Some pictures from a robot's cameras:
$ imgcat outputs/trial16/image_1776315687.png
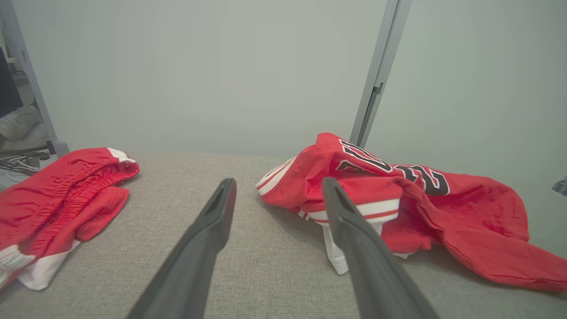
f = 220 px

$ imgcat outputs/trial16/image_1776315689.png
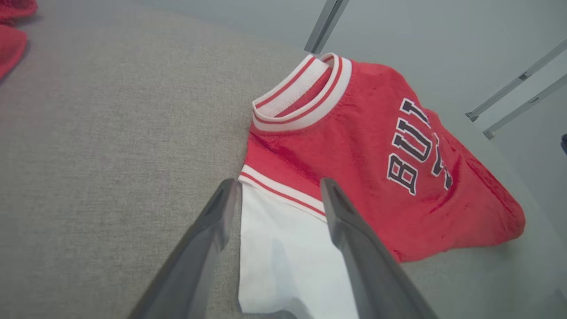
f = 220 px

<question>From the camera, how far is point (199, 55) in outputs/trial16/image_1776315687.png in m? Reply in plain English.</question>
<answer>The range from the camera to point (199, 55) in outputs/trial16/image_1776315687.png is 0.568 m.</answer>
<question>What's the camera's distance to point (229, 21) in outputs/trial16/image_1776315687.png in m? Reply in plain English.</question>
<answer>Along the camera's viewing axis, point (229, 21) in outputs/trial16/image_1776315687.png is 0.538 m out.</answer>
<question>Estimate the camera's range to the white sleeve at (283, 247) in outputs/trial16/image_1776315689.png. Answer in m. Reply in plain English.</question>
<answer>Seen from the camera, the white sleeve at (283, 247) in outputs/trial16/image_1776315689.png lies at a depth of 0.163 m.</answer>
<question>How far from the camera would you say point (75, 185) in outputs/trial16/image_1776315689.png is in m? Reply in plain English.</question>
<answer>Point (75, 185) in outputs/trial16/image_1776315689.png has a depth from the camera of 0.136 m.</answer>
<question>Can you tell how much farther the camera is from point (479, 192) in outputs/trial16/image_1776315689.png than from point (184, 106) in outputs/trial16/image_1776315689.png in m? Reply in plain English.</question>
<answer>From the camera, point (479, 192) in outputs/trial16/image_1776315689.png is more distant than point (184, 106) in outputs/trial16/image_1776315689.png by 0.091 m.</answer>
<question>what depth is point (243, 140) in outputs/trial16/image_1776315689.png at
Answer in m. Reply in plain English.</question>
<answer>The camera is separated from point (243, 140) in outputs/trial16/image_1776315689.png by 0.204 m.</answer>
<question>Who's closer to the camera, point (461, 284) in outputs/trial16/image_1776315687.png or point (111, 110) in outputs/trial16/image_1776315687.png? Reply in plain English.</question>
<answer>Of point (461, 284) in outputs/trial16/image_1776315687.png and point (111, 110) in outputs/trial16/image_1776315687.png, the one in front from the camera's view is point (461, 284) in outputs/trial16/image_1776315687.png.</answer>
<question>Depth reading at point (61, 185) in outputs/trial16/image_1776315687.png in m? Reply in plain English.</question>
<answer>Point (61, 185) in outputs/trial16/image_1776315687.png sits 0.241 m from the camera.</answer>
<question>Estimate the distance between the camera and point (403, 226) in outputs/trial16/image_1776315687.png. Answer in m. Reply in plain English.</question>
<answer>The camera depth at point (403, 226) in outputs/trial16/image_1776315687.png is 0.218 m.</answer>
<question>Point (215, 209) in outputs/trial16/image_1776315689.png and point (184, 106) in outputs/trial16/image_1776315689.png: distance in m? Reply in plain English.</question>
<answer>Between point (215, 209) in outputs/trial16/image_1776315689.png and point (184, 106) in outputs/trial16/image_1776315689.png, the distance is 0.154 m.</answer>
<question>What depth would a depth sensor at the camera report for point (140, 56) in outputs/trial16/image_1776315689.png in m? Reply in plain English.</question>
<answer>The camera sees point (140, 56) in outputs/trial16/image_1776315689.png at a depth of 0.218 m.</answer>
